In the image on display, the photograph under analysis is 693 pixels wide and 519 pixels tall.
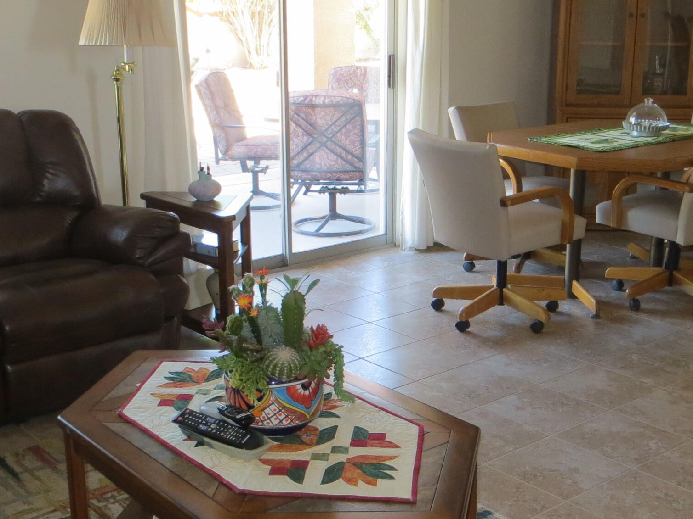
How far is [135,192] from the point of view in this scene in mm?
4666

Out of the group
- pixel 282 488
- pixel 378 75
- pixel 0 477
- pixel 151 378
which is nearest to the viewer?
pixel 282 488

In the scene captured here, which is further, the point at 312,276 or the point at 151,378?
the point at 312,276

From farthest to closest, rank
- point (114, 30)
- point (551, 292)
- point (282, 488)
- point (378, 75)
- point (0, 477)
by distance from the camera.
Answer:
point (378, 75) > point (551, 292) > point (114, 30) > point (0, 477) > point (282, 488)

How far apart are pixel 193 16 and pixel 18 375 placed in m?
2.18

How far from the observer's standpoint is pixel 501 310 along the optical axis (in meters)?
4.79

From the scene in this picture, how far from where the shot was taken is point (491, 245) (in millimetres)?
4364

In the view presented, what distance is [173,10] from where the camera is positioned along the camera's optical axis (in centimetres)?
458

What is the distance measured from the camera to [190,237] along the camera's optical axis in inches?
159

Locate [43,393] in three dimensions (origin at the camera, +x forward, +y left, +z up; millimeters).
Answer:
(3462, 1030, -458)

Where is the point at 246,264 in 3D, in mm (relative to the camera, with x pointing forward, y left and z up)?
(4324, 425, -22)

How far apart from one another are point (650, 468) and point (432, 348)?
127 cm

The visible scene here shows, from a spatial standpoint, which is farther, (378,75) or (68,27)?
(378,75)

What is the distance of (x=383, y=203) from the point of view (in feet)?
19.3

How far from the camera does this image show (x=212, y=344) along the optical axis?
4357 mm

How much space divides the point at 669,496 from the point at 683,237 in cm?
181

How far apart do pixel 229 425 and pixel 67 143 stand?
2231 mm

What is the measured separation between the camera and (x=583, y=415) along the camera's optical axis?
3567 millimetres

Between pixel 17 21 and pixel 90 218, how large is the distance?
95 centimetres

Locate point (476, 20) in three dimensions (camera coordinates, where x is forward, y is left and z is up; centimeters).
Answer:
(595, -77, 141)

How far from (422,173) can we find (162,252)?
55.2 inches

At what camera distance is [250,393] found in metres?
2.15
